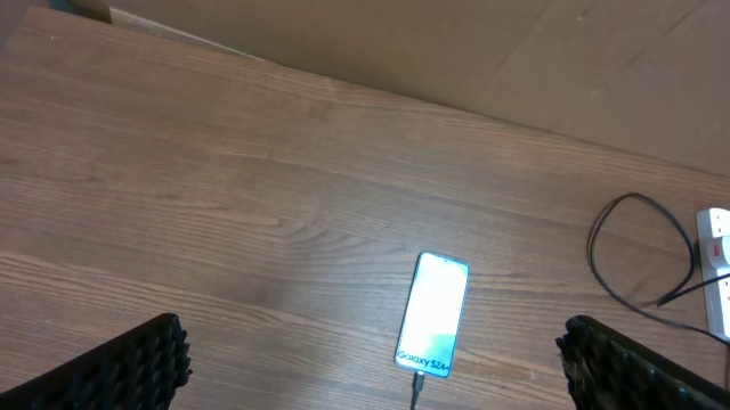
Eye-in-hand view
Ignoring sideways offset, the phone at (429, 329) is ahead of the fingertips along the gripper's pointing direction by 12 inches.
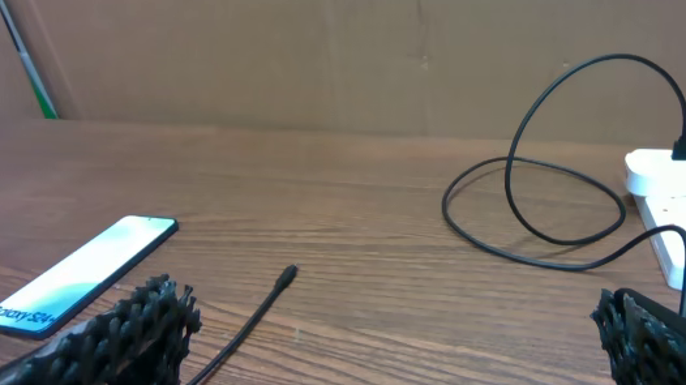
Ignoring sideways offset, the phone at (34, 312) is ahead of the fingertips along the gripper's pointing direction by 7 inches.
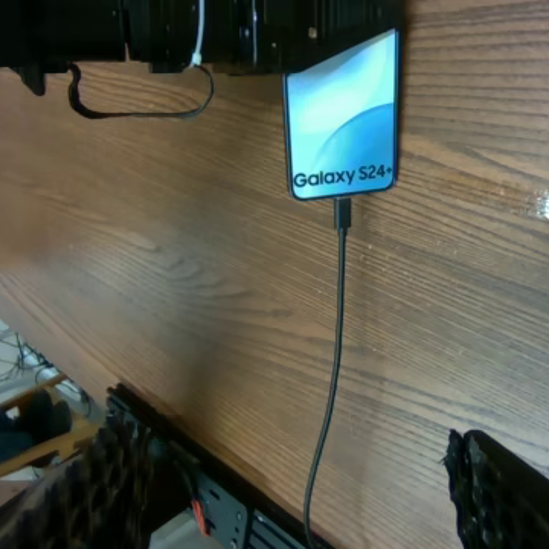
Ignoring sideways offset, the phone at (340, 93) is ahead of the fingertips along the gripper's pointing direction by 10 inches.
